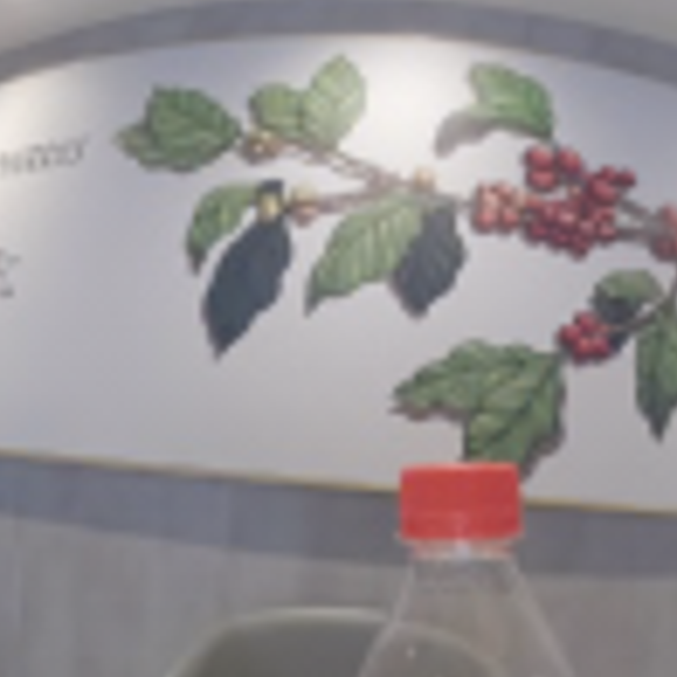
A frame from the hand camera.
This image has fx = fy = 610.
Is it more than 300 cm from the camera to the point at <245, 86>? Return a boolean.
False
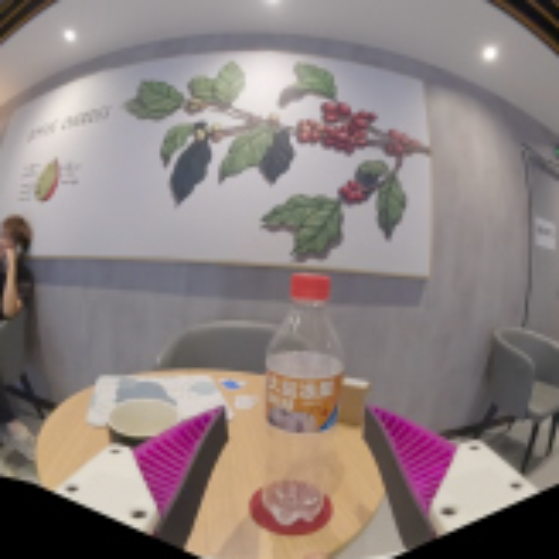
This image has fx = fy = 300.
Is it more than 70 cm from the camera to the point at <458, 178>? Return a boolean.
True
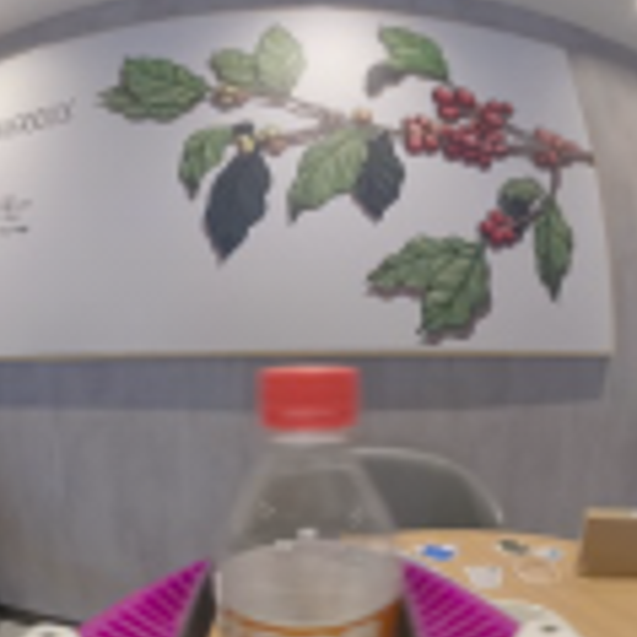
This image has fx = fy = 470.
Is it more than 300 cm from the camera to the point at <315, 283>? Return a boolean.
False
